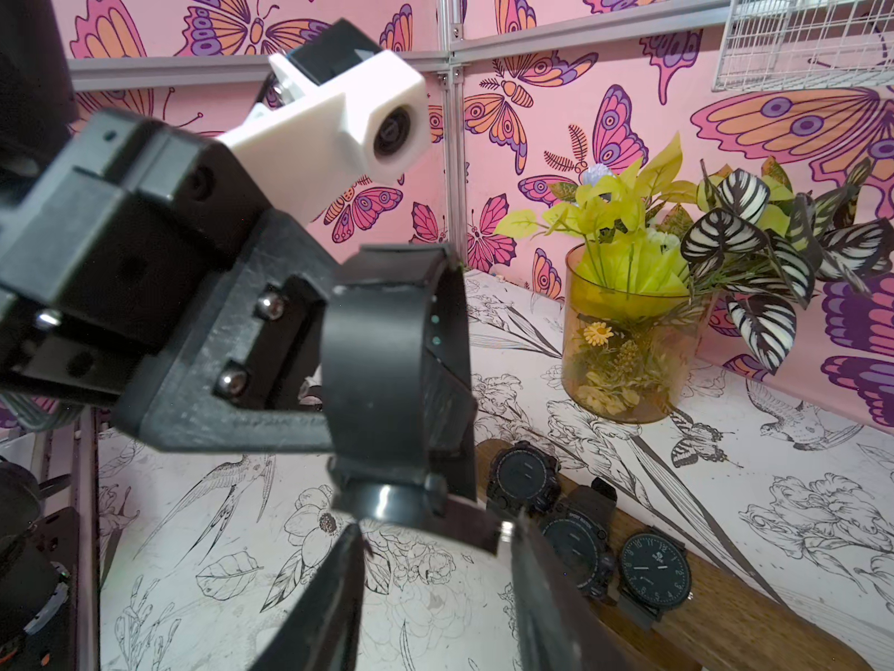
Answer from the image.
Should you shift left or right to be lined up with the wooden stand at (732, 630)?
right
How far forward of the tool tip is the black watch at (657, 579), along the tool axis (centimeters)?
8.3 cm
does the gripper need to shift left to line up with the black watch at (657, 579)
(Y/N)
N
Gripper-frame vertical error to the black watch at (657, 579) (centimeters)?
down by 14.5 cm
Where is the wooden stand vertically relative to where my hand is pointing, in the wrist camera image (centimeters)?
down by 15.0 cm
